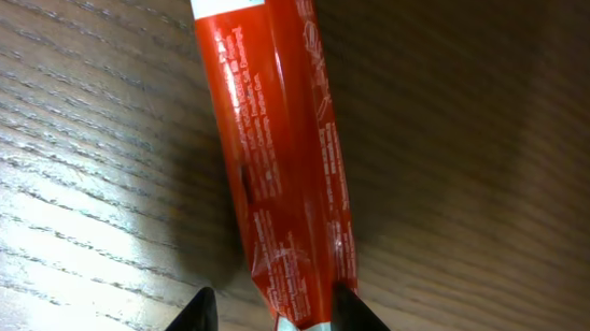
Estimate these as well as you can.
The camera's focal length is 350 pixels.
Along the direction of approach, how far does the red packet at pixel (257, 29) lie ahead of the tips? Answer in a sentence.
Projected onto the approach axis, the distance from the fingertips to the red packet at pixel (257, 29) comes to 0.8 cm.
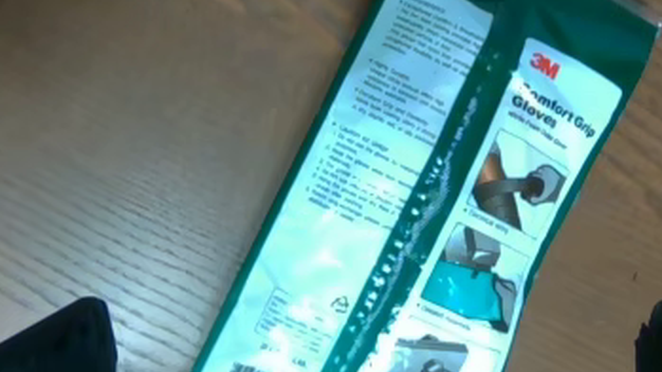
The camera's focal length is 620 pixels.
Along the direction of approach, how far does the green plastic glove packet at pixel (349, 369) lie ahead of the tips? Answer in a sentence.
Projected onto the approach axis, the distance from the fingertips to the green plastic glove packet at pixel (349, 369) comes to 13.1 cm.
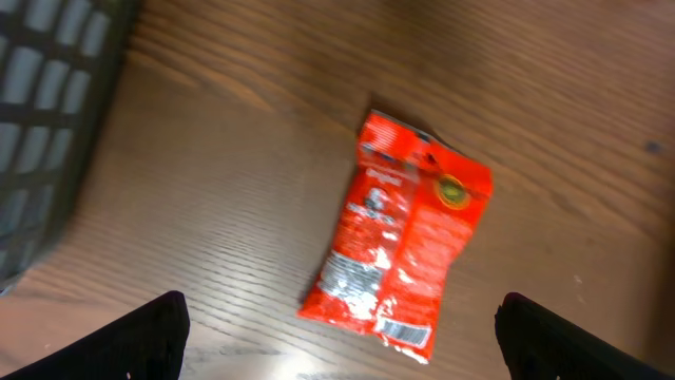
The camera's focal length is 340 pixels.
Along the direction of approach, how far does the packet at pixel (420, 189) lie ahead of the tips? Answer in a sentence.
Projected onto the approach axis, the distance from the fingertips to the packet at pixel (420, 189) comes to 15.3 cm.
